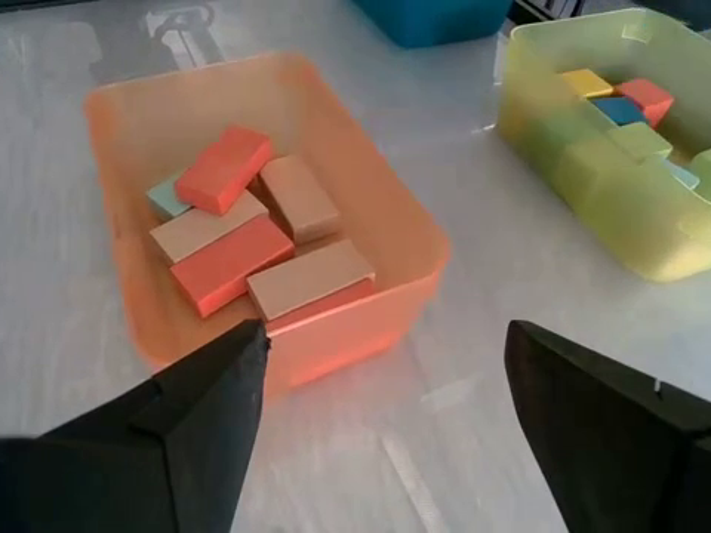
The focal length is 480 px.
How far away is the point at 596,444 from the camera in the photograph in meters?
0.076

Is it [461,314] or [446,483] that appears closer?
[446,483]

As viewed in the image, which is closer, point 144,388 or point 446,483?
point 144,388

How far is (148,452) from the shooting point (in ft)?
0.179

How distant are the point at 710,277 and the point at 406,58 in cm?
28.7

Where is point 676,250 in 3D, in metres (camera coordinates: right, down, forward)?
(0.167, -0.008, 0.256)

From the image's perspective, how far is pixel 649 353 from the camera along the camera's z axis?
0.251 meters

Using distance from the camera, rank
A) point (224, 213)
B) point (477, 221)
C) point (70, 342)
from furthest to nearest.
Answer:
point (477, 221)
point (224, 213)
point (70, 342)

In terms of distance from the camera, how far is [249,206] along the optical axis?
271mm

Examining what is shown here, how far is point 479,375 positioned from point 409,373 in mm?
34

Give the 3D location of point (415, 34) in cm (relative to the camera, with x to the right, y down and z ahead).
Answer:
(5.2, -20.4, 42.4)

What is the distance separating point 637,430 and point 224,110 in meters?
0.278

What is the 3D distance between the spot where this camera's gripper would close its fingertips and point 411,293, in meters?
0.084

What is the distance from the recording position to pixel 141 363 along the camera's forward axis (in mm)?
229

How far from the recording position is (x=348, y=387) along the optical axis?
0.753 feet

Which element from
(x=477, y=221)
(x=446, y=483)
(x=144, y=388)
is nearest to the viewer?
(x=144, y=388)

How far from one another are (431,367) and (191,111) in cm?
19.9

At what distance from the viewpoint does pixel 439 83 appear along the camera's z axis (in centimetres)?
40.3

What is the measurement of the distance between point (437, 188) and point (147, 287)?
19.1 cm

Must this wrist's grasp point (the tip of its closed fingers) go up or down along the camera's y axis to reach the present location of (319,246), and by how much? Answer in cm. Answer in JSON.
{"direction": "up", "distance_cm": 3.0}

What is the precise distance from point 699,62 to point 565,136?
12.5 centimetres

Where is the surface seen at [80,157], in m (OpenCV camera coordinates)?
(-0.188, -0.074, 0.321)

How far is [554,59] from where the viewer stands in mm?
353

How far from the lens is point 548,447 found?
90 millimetres

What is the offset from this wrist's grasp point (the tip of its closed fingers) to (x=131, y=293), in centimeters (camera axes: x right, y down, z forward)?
(-9.1, -0.8, 6.9)

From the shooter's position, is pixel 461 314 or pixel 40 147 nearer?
pixel 461 314

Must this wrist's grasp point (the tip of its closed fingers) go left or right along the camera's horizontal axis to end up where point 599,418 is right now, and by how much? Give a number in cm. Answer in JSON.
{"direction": "right", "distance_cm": 3.1}
